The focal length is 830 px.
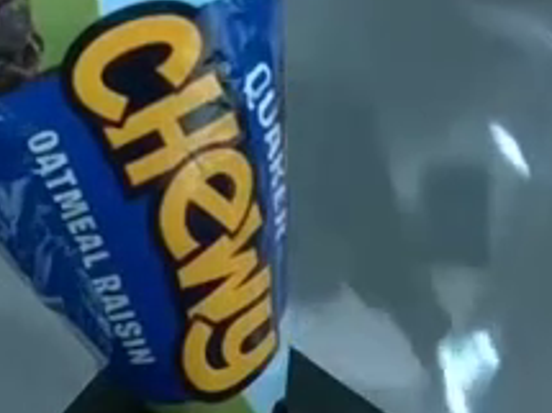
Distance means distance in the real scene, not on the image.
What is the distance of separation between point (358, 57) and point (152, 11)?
0.208m

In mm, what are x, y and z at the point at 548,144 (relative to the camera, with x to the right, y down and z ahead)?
(81, -18, 271)

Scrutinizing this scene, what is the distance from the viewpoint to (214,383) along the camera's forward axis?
7.9 centimetres

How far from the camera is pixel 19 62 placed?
6.6 centimetres

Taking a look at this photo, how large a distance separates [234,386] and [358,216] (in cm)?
19.5

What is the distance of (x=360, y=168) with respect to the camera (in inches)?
10.71

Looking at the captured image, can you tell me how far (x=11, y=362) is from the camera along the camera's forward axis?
0.289 metres

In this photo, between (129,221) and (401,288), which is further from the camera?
(401,288)

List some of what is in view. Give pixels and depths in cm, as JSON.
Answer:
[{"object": "blue granola bar", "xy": [93, 80], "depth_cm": 6.7}]

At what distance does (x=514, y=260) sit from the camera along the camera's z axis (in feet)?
0.898

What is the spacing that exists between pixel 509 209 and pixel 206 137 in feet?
0.706

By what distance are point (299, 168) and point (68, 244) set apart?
203 mm

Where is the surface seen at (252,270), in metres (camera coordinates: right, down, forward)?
(-0.002, 0.006, 0.077)

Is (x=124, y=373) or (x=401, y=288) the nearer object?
(x=124, y=373)

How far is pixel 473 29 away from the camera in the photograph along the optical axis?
0.268 meters

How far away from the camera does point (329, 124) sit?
0.892 ft

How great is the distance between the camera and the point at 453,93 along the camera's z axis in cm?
27.0
